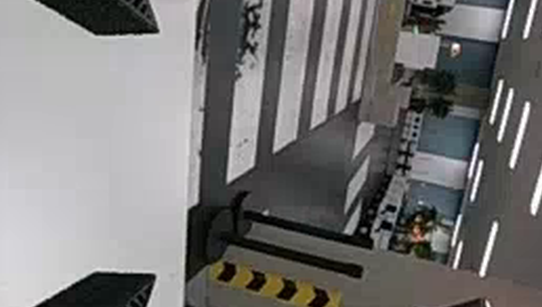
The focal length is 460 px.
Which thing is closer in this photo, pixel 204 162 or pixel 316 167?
pixel 204 162

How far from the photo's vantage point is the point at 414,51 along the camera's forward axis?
8392 mm

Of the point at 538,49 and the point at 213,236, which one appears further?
the point at 538,49

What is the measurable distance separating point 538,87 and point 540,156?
164.4 cm

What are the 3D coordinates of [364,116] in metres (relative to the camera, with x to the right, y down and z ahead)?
(1.405, -0.550, 6.704)

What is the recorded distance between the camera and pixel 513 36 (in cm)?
1122.1

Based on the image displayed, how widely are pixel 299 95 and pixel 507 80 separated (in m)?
9.134

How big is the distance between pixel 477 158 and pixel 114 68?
45.441 feet

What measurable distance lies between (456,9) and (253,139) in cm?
1355.7

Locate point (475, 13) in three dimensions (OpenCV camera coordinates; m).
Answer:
(6.561, -4.491, 13.939)

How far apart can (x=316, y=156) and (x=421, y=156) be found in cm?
1159.0

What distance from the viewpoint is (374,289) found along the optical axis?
8.948 feet

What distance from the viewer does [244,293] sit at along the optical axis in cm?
275.9

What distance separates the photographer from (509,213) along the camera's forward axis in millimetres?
7464

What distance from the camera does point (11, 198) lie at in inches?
17.29

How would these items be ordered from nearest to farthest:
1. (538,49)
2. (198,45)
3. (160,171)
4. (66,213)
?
(66,213), (160,171), (198,45), (538,49)

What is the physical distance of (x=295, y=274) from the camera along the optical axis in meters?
2.774

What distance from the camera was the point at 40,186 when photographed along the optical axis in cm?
46.7

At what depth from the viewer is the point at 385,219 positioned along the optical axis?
9914 mm

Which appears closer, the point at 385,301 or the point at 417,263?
the point at 385,301

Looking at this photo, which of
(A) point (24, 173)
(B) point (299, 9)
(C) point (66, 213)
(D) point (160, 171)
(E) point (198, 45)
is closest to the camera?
(A) point (24, 173)

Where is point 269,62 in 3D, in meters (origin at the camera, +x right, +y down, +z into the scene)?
(0.001, -0.596, 2.987)

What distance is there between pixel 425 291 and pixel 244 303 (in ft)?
3.631
